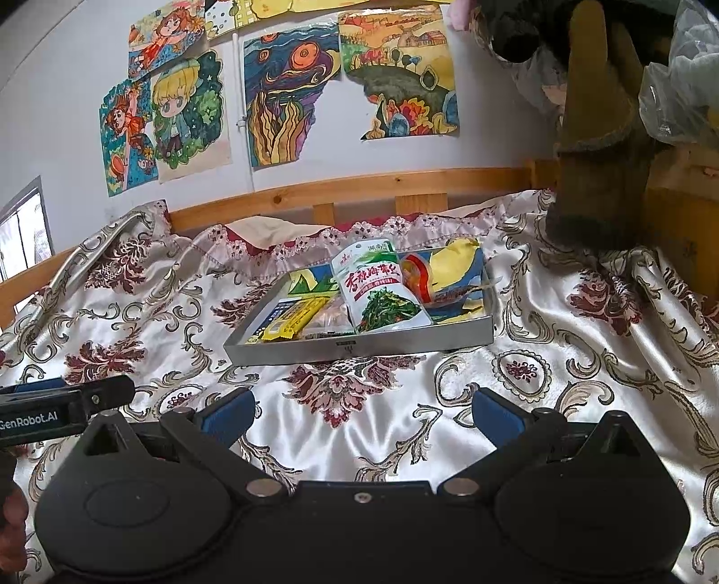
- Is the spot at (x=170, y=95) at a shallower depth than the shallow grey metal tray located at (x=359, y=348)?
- no
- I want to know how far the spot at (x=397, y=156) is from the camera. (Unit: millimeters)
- 748 millimeters or so.
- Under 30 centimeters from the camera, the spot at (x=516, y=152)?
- no
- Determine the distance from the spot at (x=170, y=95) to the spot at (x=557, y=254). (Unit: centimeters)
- They're about 103.6 centimeters apart.
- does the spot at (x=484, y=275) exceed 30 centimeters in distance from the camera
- yes
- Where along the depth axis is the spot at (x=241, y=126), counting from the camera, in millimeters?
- The spot at (x=241, y=126) sits about 739 millimeters away.
